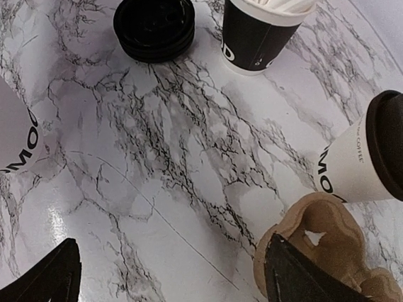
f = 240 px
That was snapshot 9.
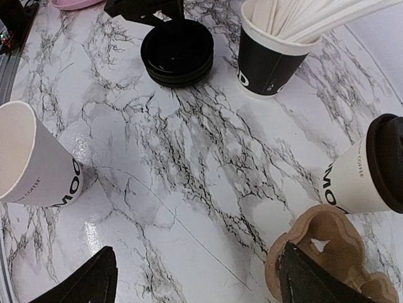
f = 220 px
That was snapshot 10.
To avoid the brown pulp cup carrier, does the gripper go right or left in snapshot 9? left
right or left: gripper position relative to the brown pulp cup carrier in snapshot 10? left
